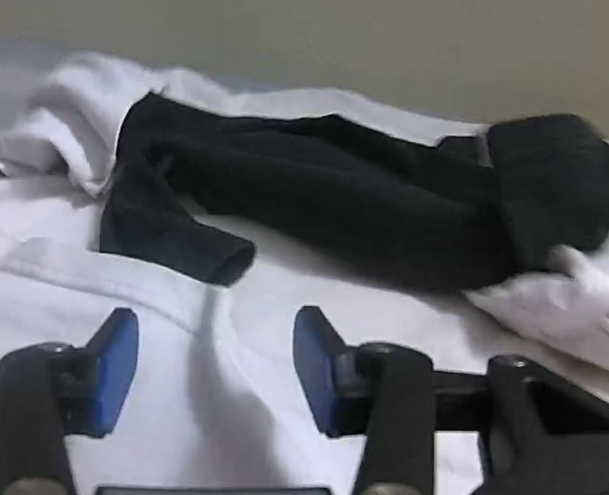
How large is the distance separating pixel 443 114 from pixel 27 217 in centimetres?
29.6

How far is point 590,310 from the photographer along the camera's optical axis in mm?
181

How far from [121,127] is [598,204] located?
0.686ft

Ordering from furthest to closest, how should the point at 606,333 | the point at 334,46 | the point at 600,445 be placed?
the point at 334,46 → the point at 606,333 → the point at 600,445

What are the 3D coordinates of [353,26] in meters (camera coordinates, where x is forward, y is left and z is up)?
(0.424, -0.038, 0.162)

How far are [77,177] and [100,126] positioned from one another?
0.028m

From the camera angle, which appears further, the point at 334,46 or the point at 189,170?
the point at 334,46

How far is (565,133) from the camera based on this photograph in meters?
0.201

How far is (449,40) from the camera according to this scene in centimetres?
39.4

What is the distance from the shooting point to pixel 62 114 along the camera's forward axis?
0.932 ft

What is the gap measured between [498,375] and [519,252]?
124 mm

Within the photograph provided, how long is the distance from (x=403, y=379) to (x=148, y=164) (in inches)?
7.63

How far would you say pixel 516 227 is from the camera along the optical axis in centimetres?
20.0

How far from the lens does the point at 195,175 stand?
25.8 cm

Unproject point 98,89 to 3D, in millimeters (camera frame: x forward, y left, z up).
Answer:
(281, 102, 78)

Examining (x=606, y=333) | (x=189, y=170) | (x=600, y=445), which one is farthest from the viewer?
(x=189, y=170)

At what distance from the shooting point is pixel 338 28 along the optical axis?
1.411 feet

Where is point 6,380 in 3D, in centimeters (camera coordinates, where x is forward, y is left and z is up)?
(7.9, 4.3, -2.0)

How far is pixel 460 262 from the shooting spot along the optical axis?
0.218 m

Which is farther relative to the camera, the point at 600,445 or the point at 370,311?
the point at 370,311

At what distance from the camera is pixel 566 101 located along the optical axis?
14.64 inches

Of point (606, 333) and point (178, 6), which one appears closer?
point (606, 333)

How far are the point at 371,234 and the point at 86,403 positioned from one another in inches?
6.20
